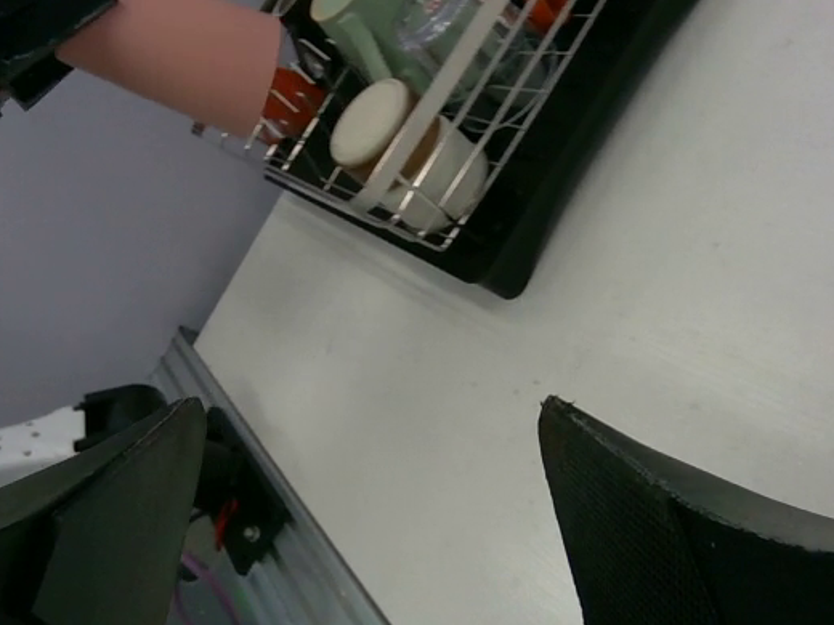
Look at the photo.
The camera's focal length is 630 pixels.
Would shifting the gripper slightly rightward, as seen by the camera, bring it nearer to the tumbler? no
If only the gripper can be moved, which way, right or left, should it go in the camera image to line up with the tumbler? left
